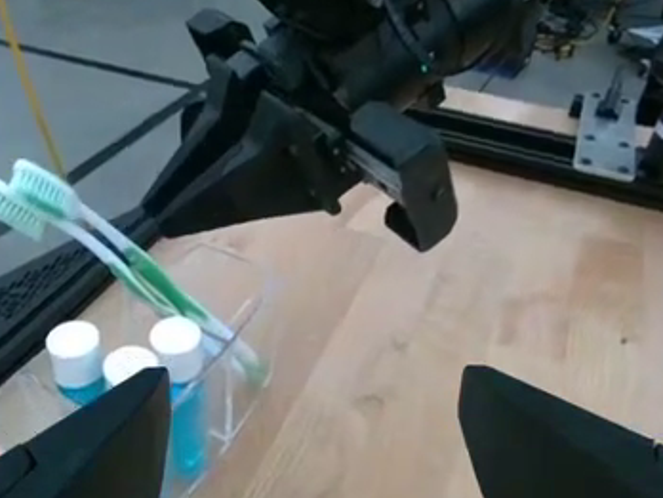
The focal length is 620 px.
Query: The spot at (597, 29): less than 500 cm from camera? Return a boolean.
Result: True
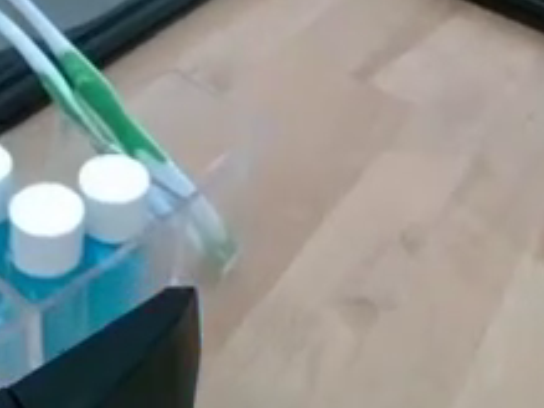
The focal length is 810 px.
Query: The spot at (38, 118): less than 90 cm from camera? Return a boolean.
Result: True
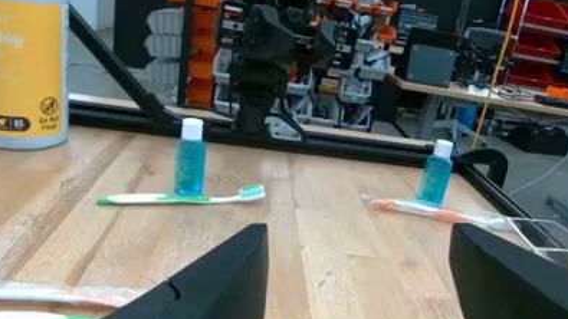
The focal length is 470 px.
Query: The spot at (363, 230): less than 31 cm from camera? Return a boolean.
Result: False
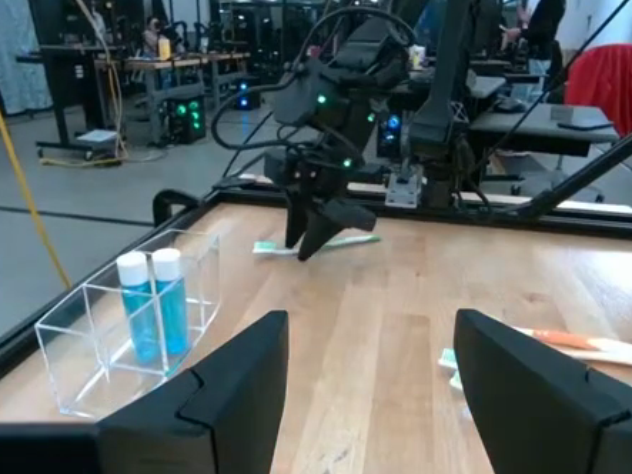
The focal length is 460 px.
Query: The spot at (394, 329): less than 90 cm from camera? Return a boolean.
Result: True
